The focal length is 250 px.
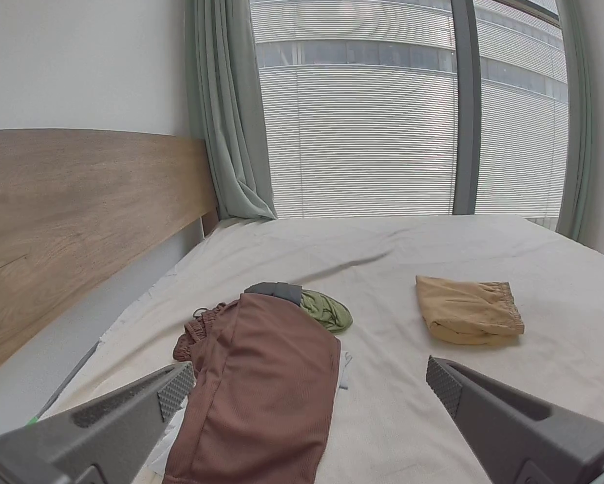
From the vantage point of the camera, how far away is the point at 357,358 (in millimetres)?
457

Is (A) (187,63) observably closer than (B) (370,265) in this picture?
No

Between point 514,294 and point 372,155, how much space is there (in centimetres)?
110.2

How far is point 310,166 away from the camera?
143.6 centimetres

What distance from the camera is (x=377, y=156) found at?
1439 millimetres

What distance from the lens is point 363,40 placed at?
123.6 cm

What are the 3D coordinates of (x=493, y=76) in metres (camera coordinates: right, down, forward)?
(1.253, -1.083, 1.212)

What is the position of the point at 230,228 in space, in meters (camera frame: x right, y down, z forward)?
(-0.361, -0.069, 1.244)

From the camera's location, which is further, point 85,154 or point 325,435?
point 85,154

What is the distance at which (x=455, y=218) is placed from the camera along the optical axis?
4.489ft

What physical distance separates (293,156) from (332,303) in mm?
1056

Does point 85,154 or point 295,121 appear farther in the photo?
point 295,121

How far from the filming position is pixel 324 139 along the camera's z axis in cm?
139.7

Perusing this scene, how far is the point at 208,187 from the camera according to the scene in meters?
1.300

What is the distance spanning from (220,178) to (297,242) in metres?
0.595

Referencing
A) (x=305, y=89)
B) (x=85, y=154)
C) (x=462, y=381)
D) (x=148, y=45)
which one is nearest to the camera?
(x=462, y=381)

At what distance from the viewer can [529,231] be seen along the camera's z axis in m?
1.080

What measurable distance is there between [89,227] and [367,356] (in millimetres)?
694

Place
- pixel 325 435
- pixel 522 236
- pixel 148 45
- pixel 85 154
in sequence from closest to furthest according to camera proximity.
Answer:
pixel 325 435 → pixel 85 154 → pixel 148 45 → pixel 522 236

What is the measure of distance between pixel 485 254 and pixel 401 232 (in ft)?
1.291

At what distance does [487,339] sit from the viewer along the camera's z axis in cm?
43.7

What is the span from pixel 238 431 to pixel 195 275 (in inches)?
22.56

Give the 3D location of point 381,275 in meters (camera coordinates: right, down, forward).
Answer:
(0.244, 0.104, 0.754)
